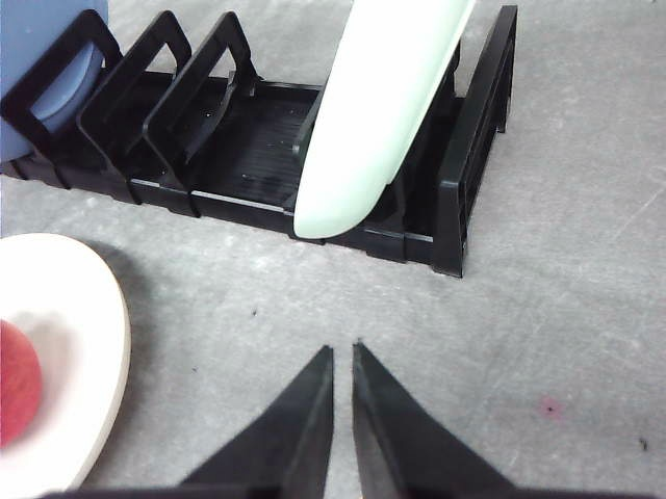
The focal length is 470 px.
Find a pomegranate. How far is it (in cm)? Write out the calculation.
Pixel: (16, 395)
Opposite edges: (21, 332), (21, 434)
Size in the image = 434 - 332 = 102 px
Real size ~ 5.4 cm
Distance from the camera = focal length * real size / size in the image = 470 * 5.4 / 102 = 24.9 cm
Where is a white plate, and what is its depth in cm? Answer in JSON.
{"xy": [88, 344], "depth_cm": 27.8}
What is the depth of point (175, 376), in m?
0.262
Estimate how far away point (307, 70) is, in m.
0.375
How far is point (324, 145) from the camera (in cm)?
14.5
